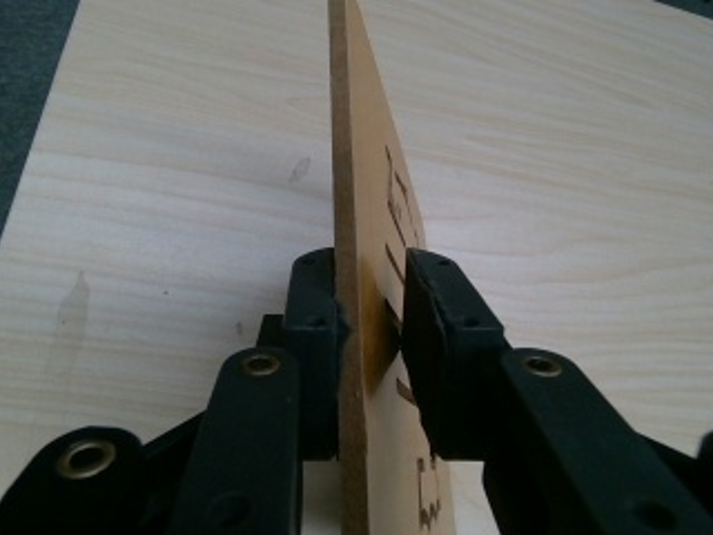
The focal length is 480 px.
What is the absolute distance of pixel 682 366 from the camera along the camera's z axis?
25.6 cm

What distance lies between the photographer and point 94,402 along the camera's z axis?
16.1cm

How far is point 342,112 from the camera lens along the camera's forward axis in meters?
0.10

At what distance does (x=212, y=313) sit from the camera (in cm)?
18.6

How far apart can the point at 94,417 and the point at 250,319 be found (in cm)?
6.4

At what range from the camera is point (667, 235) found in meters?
0.29

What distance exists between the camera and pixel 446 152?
0.845 ft

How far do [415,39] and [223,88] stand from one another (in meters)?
0.12

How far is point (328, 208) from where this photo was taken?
22.1 cm

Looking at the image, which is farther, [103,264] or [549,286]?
[549,286]

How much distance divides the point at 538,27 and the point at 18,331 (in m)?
0.34

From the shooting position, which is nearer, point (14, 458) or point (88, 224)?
point (14, 458)

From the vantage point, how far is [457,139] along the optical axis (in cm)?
26.4

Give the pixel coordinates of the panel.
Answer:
[362, 177]

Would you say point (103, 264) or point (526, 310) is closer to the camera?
point (103, 264)

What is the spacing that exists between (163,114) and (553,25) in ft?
0.88

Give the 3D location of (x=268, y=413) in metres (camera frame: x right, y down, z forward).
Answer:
(-0.011, 0.019, 0.062)

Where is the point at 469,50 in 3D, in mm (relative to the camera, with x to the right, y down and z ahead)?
(68, -131, 295)
